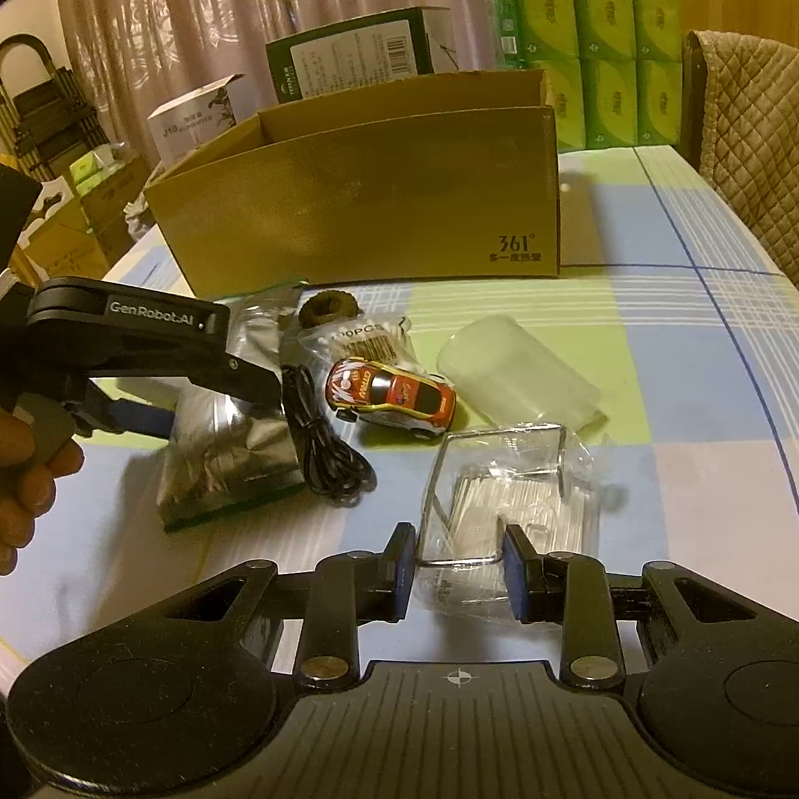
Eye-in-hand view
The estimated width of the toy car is 2.8cm.
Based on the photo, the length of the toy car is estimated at 6.5cm.
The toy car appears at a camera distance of 21.9cm.
